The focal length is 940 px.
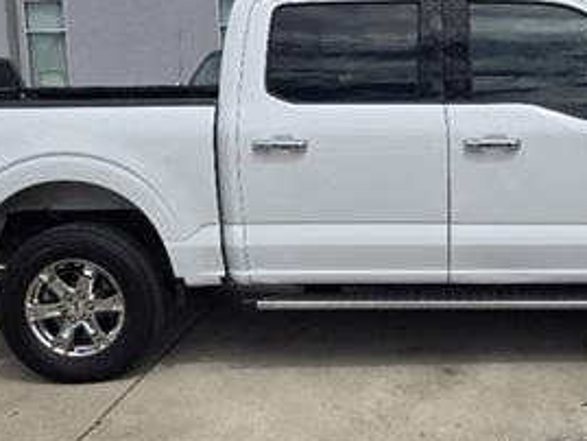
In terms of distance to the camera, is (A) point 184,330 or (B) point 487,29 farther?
(A) point 184,330

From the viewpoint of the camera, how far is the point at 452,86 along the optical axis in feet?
15.6

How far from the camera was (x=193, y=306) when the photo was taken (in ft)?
21.5

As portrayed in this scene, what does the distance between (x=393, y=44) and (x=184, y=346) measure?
2189 mm

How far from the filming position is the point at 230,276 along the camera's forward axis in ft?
16.4

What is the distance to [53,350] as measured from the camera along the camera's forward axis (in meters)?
5.17

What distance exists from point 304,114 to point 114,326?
5.00 ft

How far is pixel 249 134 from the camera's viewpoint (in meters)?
4.83

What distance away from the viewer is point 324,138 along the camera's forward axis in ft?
15.7

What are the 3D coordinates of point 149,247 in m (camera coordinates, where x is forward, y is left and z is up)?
(5.38, 0.78, -0.15)

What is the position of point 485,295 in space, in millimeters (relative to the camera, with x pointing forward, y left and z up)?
(4786, -985, -386)

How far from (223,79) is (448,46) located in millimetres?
1169

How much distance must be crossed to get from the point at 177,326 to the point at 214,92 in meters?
1.63

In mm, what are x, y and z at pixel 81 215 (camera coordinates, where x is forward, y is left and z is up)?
(5327, 1138, 36)

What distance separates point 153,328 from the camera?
5078mm

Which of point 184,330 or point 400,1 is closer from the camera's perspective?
point 400,1

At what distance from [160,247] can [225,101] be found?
0.96 metres

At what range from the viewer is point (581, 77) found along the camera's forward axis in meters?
4.66

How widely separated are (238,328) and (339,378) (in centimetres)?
119

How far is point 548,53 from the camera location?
15.4 ft
